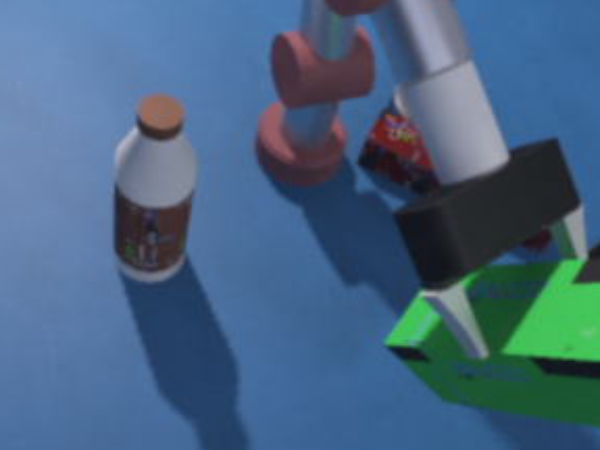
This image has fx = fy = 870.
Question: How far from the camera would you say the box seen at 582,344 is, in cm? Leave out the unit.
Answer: 43.8

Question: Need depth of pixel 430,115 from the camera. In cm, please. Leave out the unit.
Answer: 49.3

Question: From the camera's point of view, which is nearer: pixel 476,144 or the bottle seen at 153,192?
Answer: pixel 476,144

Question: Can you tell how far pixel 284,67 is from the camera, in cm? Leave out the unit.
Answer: 71.4

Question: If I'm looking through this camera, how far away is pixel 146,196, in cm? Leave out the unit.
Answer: 62.2

